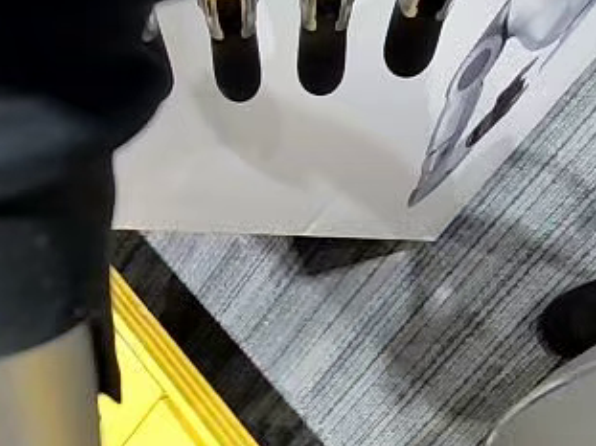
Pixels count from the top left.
Question: Measure the surface at (554,182) to the surface at (359,274), straight line.
Answer: Around 0.215 metres

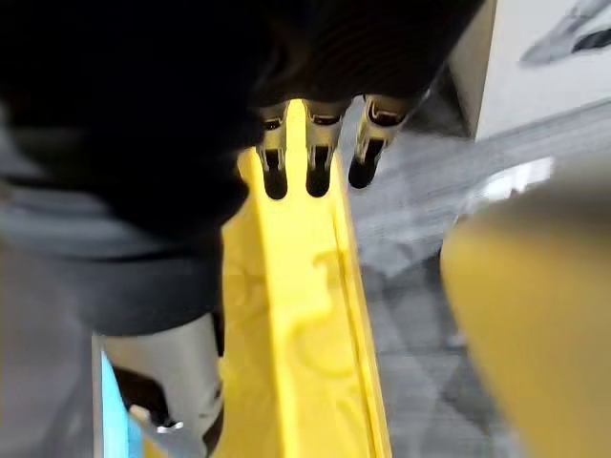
Question: Measure the surface at (209,399) to the surface at (458,148), straight line.
Answer: Around 0.573 metres

